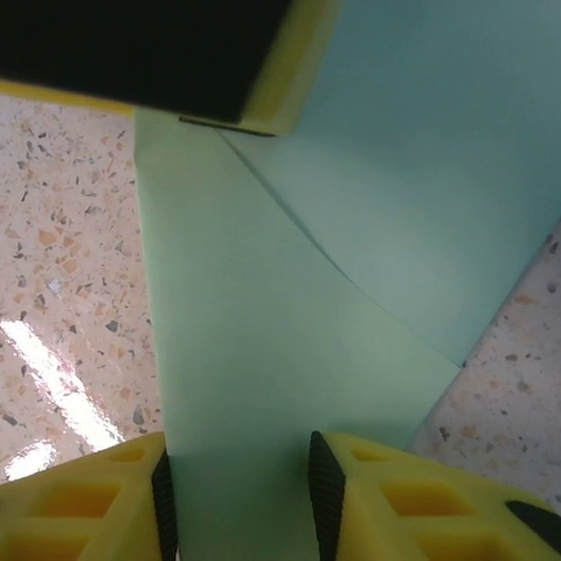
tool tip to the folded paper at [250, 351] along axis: 0.9 inches
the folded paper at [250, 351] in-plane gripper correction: right 0.0 inches; up 0.4 inches
